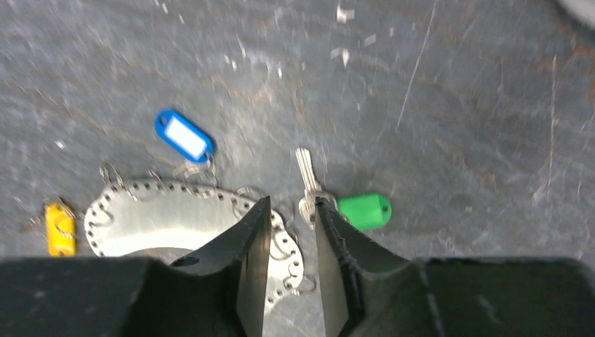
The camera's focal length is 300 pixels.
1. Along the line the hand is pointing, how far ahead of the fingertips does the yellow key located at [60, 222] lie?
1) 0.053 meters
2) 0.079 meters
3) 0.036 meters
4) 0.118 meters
3)
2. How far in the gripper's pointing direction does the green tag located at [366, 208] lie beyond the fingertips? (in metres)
0.022 meters
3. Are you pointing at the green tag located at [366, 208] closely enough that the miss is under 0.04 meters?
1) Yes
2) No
2)
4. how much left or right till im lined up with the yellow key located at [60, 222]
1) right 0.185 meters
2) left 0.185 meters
2)
